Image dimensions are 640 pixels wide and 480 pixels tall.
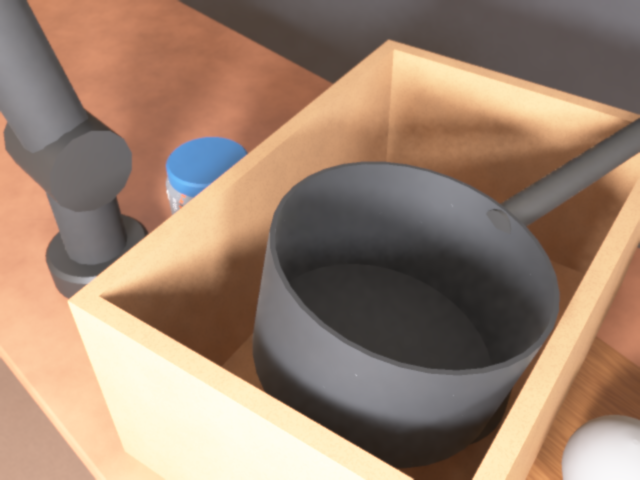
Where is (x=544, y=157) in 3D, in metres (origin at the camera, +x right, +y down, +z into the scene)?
(0.193, -0.071, 0.611)

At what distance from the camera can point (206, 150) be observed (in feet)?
1.919

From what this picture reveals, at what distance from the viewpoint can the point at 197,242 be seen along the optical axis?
48.8 cm

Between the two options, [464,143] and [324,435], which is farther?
[464,143]

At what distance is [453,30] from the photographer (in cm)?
96.2

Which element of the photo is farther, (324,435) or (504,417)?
(504,417)

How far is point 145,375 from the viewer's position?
1.373ft

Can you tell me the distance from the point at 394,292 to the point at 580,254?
0.765 ft

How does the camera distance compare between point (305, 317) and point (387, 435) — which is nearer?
point (305, 317)

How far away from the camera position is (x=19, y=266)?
68.0cm

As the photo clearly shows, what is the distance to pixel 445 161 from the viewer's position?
0.676 metres

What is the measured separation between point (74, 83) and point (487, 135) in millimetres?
562

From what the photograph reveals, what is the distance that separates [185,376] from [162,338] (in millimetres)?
27

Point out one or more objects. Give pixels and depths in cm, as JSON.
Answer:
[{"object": "pot", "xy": [410, 299], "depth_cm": 50.8}]

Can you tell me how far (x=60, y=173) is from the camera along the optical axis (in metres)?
0.538

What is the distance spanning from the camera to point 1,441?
1378mm

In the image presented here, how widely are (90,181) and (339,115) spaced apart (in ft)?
0.686

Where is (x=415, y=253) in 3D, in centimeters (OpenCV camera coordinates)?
(6.9, 1.0, 51.2)
